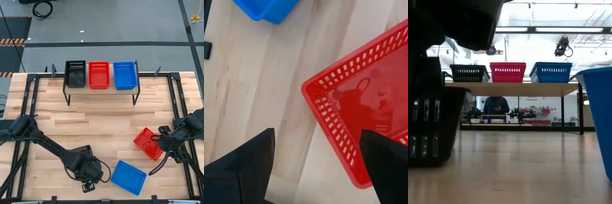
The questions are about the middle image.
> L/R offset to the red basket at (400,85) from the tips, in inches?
right: 4.0
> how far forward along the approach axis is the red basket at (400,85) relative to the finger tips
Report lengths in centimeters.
10.9
